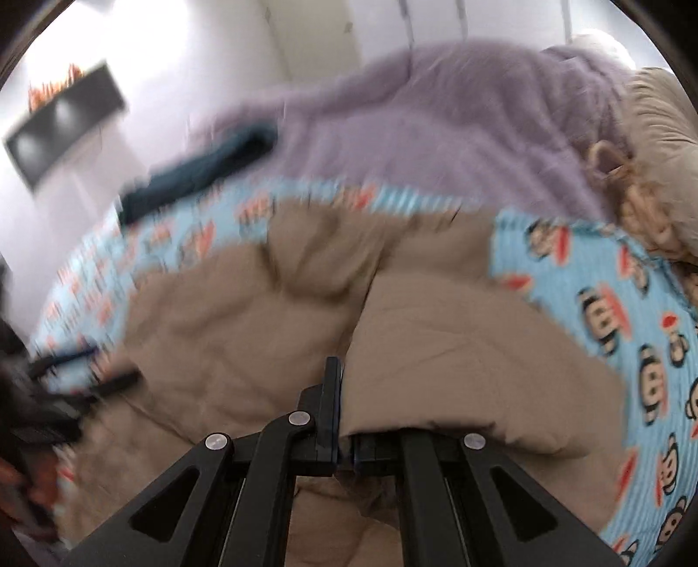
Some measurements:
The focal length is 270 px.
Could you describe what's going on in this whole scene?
A black gripper reaches over a bed, where a crumpled brown garment or cloth lies on a light blue sheet printed with cartoon monkey faces. A purple blanket and a dark blue folded cloth lie farther back, with a beige pillow or cushion at the right. Another dark mechanical device is partly visible at the left edge.
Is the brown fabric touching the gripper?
Yes, the brown fabric is touching the gripper.
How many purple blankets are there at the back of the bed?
There is one purple blanket.
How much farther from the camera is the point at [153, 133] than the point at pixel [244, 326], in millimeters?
The point at [153, 133] is farther by 898 millimeters.
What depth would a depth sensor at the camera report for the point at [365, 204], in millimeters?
325 millimeters, roughly.
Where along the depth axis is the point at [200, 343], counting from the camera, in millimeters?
Close to 223 millimeters.
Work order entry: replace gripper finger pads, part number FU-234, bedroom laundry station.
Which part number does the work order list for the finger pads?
FU-234
